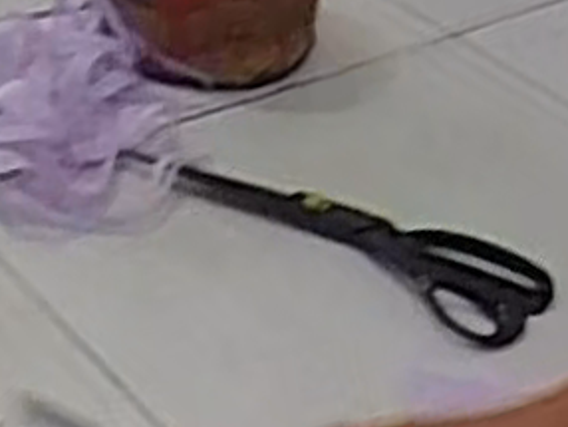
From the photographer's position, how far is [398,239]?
793 millimetres

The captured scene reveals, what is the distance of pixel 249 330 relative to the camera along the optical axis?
749mm

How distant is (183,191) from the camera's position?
80.1 centimetres

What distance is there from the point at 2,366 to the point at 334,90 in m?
0.332

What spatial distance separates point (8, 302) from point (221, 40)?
251 mm

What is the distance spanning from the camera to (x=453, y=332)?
75.1 centimetres

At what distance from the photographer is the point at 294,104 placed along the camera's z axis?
35.73 inches

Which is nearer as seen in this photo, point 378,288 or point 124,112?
point 378,288

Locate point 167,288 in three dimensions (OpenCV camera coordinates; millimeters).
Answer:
(-61, 40, 754)

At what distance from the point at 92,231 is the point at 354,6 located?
1.000ft

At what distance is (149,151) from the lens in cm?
82.6

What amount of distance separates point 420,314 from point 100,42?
28.1cm

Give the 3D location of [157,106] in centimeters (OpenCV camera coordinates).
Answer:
(-7.7, -6.5, 87.3)

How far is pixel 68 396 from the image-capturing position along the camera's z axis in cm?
69.2

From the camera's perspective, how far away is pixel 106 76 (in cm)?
87.3

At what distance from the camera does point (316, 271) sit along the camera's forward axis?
2.526 feet

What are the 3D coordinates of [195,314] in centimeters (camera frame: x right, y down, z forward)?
(-4.6, 5.3, 74.9)

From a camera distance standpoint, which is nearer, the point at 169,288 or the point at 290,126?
the point at 169,288

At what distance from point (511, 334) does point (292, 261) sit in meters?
0.120

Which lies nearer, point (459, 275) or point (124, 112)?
point (459, 275)

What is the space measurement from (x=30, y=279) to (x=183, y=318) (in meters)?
0.082
